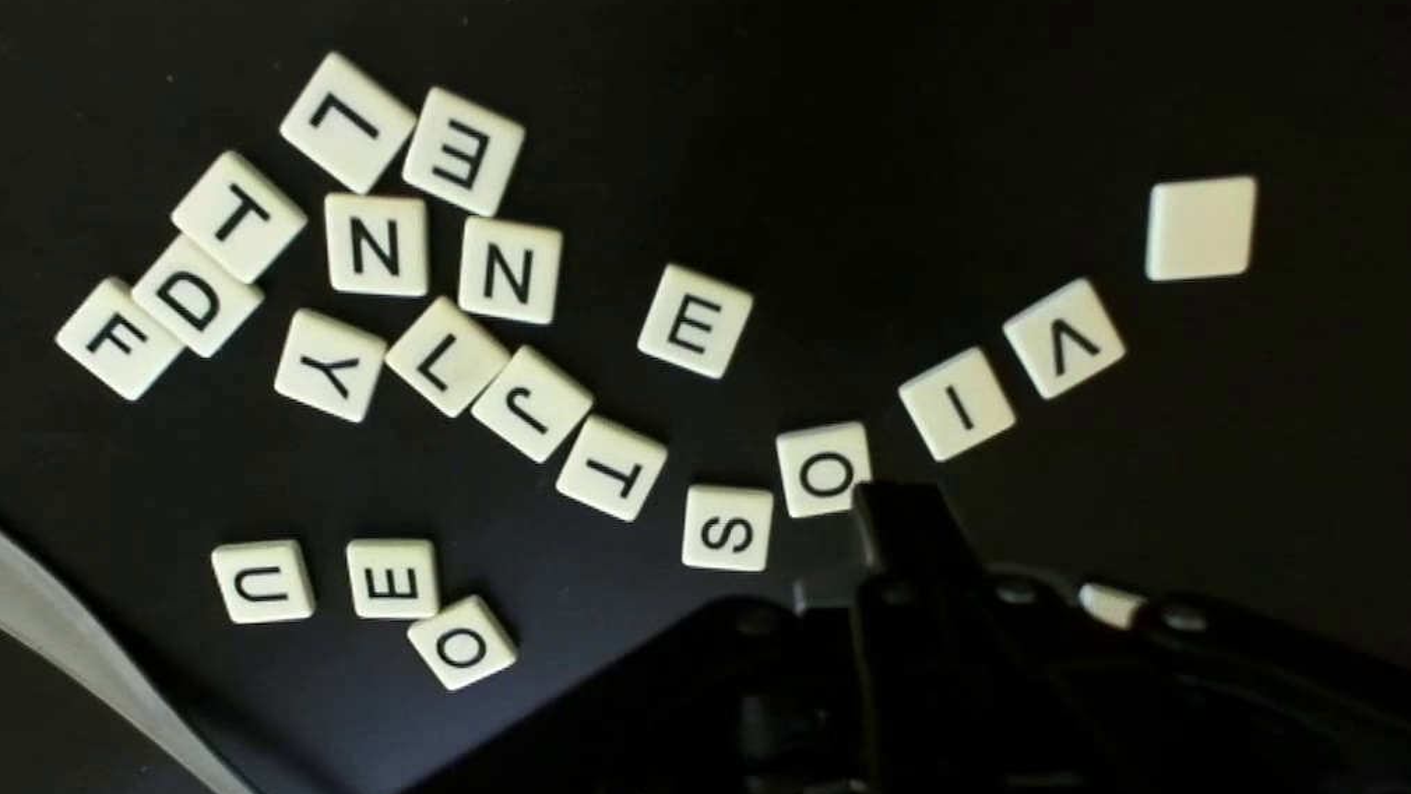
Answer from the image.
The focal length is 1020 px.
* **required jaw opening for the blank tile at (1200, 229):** 0.8 inches
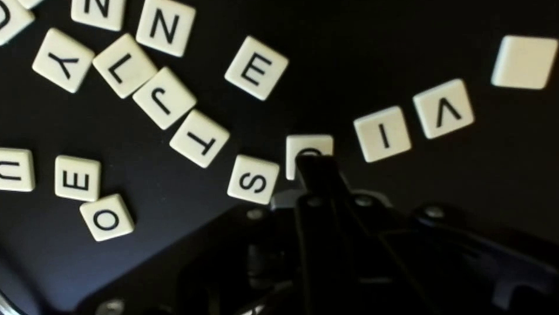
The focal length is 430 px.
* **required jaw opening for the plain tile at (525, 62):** 0.8 inches
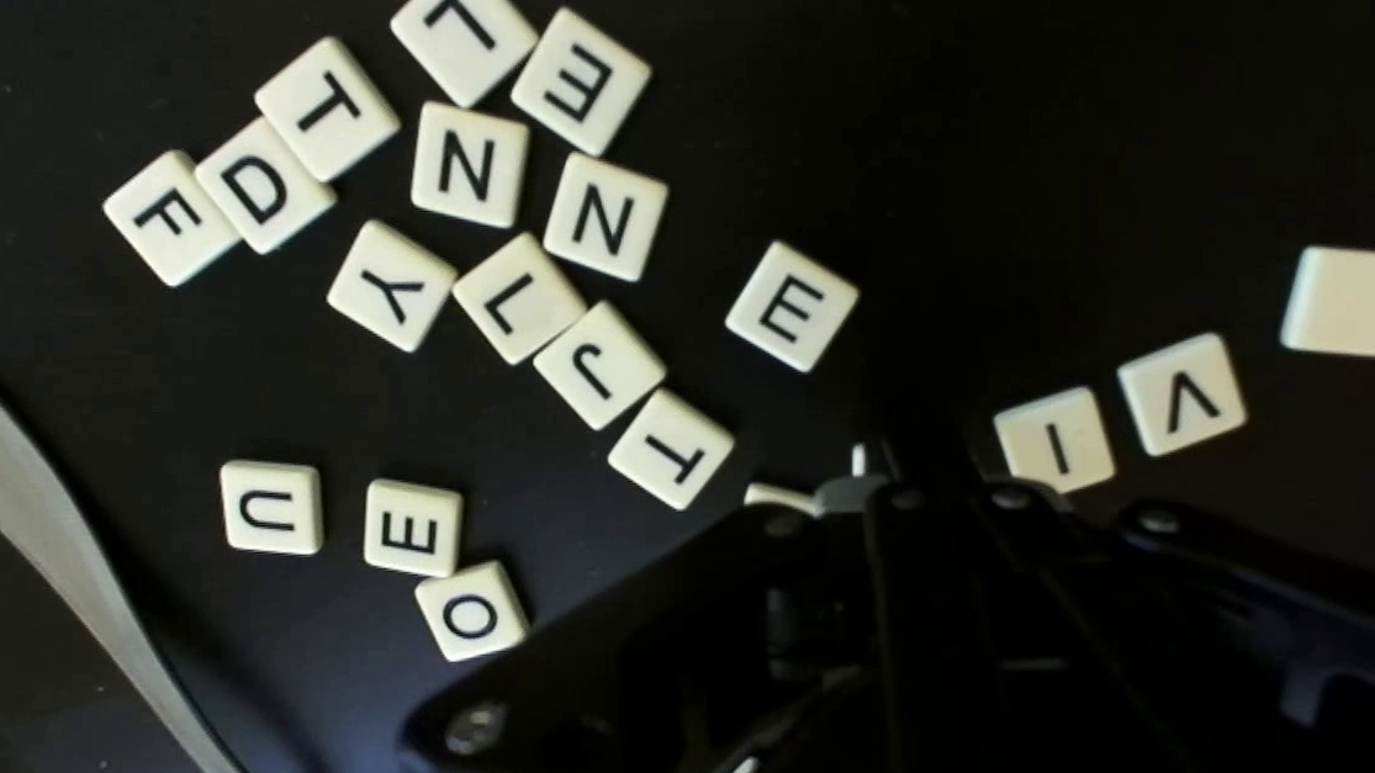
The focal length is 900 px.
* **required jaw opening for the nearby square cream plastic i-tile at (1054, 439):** 0.8 inches
